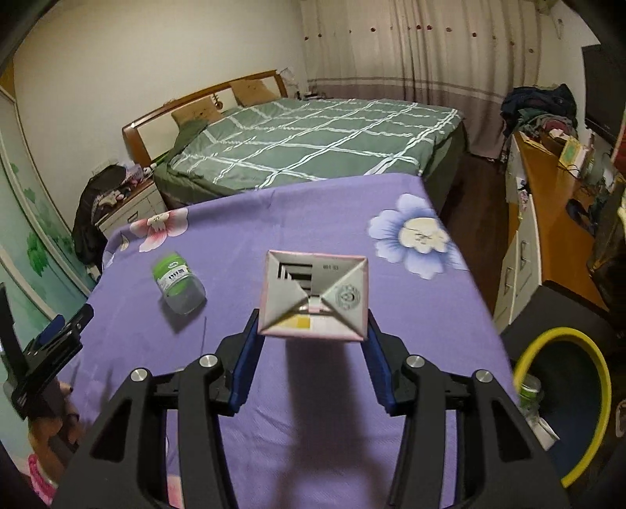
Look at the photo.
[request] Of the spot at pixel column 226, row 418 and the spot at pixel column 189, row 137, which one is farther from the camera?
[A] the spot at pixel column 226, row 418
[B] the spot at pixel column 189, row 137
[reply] [B]
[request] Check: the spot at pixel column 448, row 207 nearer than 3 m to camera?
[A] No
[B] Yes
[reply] [B]
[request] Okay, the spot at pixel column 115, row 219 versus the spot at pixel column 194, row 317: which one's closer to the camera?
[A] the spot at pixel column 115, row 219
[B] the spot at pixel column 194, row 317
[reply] [B]
